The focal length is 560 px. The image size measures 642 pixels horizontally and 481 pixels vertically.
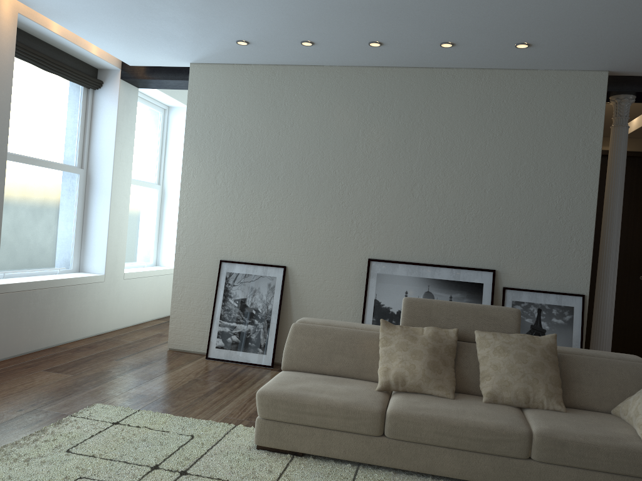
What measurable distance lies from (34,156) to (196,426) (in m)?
3.50

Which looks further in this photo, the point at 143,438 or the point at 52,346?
the point at 52,346

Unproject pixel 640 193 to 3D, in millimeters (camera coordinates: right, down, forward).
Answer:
(4390, -651, 7641)

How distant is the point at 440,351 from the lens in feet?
11.7

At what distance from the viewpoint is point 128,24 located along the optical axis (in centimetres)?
479

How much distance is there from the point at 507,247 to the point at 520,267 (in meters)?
0.21

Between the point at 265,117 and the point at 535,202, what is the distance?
2721 mm

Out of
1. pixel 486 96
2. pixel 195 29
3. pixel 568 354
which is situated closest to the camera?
pixel 568 354

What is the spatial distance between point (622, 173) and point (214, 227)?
402cm

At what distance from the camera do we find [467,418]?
10.2 feet

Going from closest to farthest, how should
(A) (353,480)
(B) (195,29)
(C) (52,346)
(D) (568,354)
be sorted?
(A) (353,480), (D) (568,354), (B) (195,29), (C) (52,346)

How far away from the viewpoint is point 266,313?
18.0 feet

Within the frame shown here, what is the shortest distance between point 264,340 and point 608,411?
3.09 metres

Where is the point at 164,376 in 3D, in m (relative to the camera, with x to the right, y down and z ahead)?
(-1.35, 1.17, 4.78)

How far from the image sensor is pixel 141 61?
19.2 ft

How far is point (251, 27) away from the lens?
4.62 meters

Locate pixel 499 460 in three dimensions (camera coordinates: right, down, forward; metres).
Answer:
(0.97, 1.20, 3.02)

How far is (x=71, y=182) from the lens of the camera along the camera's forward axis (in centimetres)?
610

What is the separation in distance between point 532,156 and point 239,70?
117 inches

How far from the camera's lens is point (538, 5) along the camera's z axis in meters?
3.76

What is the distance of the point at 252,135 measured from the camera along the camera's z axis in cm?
563

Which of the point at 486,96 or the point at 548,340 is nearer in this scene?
the point at 548,340

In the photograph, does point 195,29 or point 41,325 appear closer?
point 195,29
